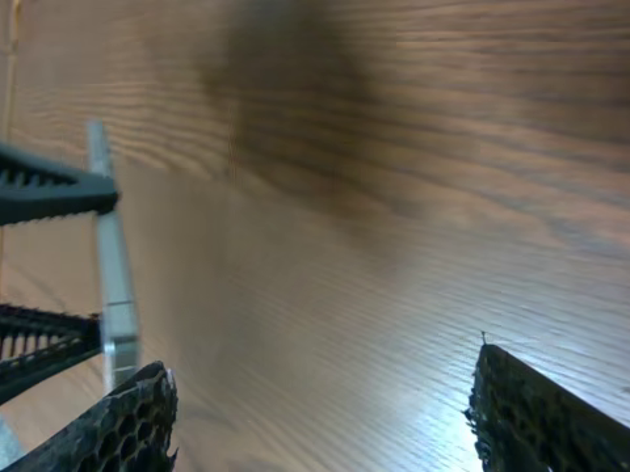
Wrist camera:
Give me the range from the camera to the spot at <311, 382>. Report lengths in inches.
about 10.9 inches

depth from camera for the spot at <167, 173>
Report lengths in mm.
about 378 millimeters

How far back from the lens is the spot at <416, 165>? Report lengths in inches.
about 9.1 inches

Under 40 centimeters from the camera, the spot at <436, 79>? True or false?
true

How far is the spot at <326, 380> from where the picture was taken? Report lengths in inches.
about 10.6 inches

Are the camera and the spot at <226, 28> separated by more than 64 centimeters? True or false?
false

